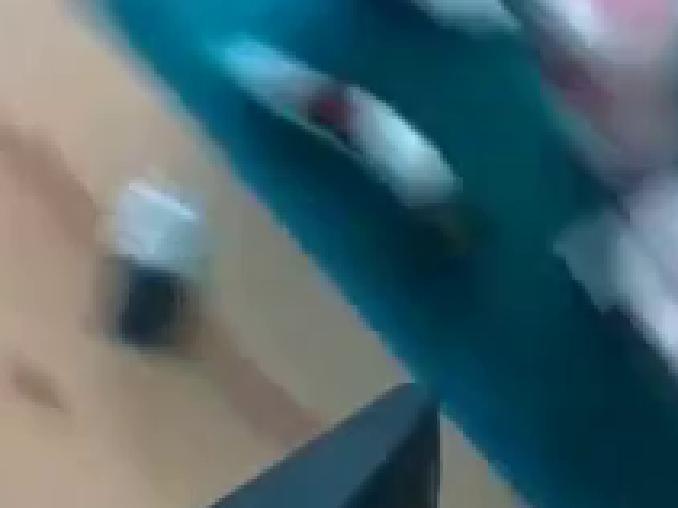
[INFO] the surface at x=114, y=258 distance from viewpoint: 33.3 centimeters
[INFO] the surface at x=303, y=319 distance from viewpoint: 31.2 centimeters
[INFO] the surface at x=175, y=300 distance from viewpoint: 32.2 centimeters
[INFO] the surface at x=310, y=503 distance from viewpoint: 8.0 centimeters
